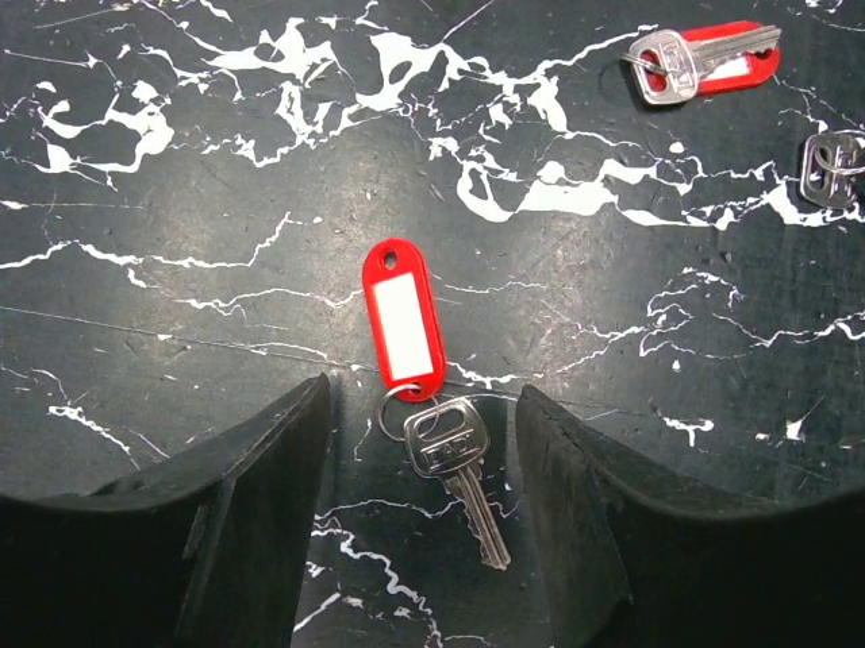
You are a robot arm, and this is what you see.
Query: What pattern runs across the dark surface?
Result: White marble-like veins
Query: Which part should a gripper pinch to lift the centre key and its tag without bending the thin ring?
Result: The flat plastic tag
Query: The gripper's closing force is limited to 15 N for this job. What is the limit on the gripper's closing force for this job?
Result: 15 N
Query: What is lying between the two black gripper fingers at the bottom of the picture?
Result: It is a silver metal key.
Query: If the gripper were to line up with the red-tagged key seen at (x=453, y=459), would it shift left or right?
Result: right
